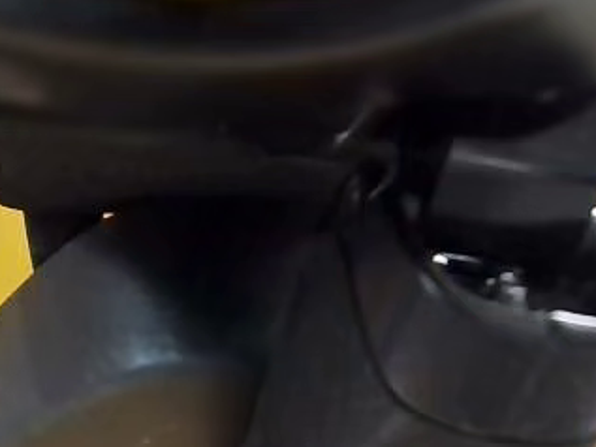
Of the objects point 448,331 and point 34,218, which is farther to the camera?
point 34,218

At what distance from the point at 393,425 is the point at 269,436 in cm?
2.0

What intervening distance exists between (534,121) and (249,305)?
0.042 metres

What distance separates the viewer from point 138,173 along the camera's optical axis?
0.229ft

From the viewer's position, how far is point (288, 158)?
7.1 centimetres

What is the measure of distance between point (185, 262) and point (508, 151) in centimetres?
4.5

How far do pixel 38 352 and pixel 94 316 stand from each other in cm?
1.3

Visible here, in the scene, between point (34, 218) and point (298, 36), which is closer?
point (298, 36)

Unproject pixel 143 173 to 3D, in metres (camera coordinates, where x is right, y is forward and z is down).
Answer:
(-0.019, 0.070, -0.006)

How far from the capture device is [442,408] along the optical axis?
0.211 feet

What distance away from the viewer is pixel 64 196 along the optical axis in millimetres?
76

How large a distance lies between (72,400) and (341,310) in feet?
0.144

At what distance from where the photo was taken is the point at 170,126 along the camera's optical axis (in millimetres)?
64

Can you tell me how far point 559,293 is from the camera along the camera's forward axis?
0.067 metres

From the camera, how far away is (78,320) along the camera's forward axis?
0.275 ft

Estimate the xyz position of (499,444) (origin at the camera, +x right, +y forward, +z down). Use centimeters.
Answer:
(2.2, 6.4, 2.5)

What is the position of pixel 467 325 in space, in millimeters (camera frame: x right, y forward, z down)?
(18, 63, 11)

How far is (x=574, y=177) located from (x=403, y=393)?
30 millimetres

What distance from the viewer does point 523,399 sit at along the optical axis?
0.063 metres

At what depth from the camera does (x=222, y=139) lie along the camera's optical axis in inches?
2.60
